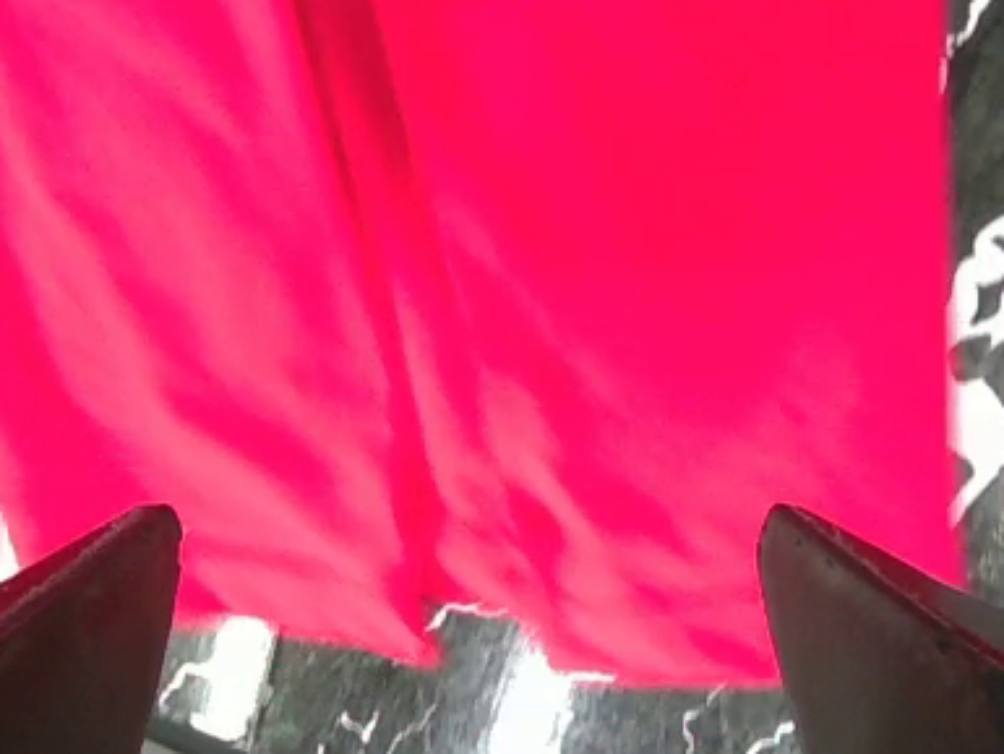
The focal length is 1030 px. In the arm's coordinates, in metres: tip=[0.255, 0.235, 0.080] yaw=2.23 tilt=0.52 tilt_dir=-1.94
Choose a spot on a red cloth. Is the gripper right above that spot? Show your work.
Red cloth: at (405, 170)
Where the gripper would land: (555, 367)
Offset right in the picture: about -0.030 m
Offset up in the picture: about 0.037 m
Picture right, in the arm's axes = (cos(yaw), sin(yaw)) = (cos(2.23), sin(2.23)) = (-0.612, 0.790)
Picture up, in the arm's axes = (-sin(yaw), cos(yaw)) = (-0.790, -0.612)
Move = offset right * picture right + offset up * picture up = -0.030 * (-0.612, 0.790) + 0.037 * (-0.790, -0.612) = (-0.011, -0.046) m
New position = tip + move = (0.255, 0.235) + (-0.011, -0.046) = (0.244, 0.189) m
Distance to move = sqrt((-0.011)^2 + (-0.046)^2) = 0.047 m
Lined up (within 0.02 m)? 0.047 >= 0.02, so no
